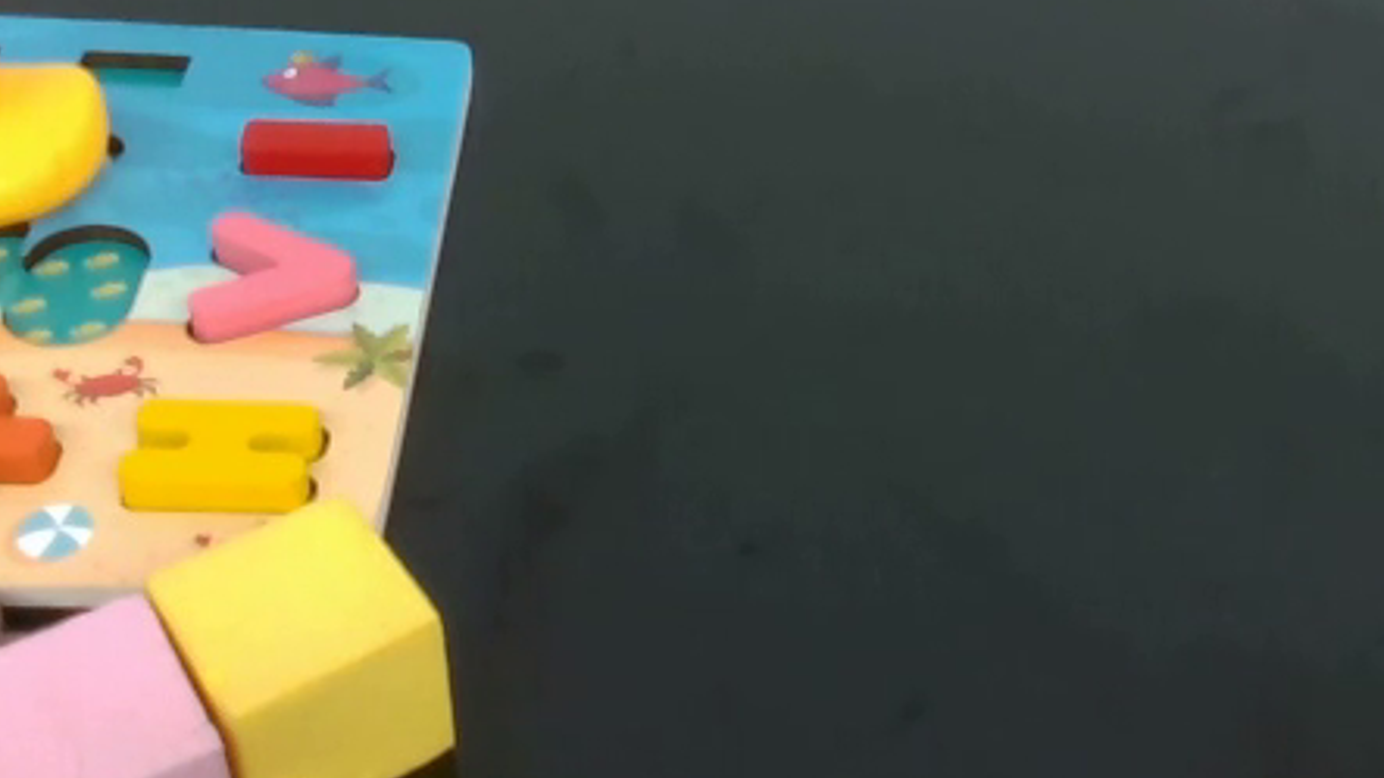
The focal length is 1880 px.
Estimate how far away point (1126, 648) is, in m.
0.34
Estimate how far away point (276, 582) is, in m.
0.29
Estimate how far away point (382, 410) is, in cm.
36.0
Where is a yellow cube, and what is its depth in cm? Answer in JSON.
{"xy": [307, 667], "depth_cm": 27.9}
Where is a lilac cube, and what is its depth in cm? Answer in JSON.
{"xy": [79, 773], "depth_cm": 26.5}
